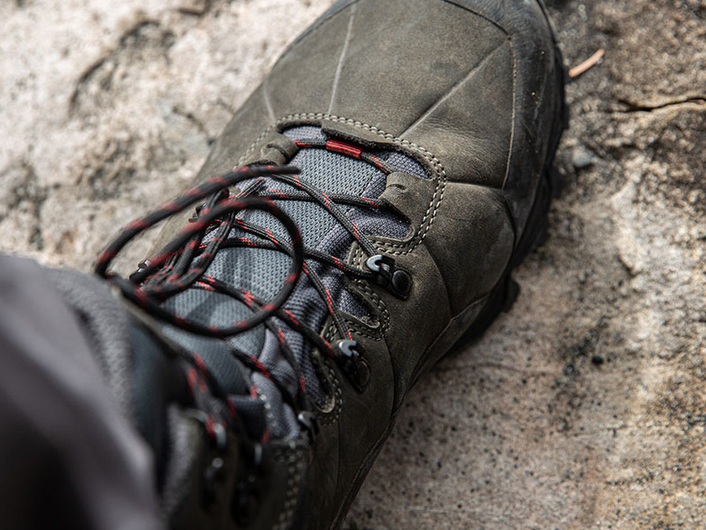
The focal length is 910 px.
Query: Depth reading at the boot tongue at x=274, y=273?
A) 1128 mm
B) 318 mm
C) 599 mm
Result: B)
